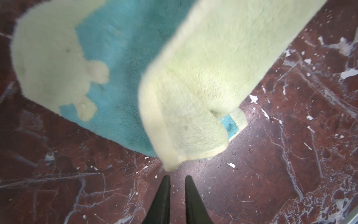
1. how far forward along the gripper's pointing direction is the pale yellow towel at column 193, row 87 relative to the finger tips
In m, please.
0.037
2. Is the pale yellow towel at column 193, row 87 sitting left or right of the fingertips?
right
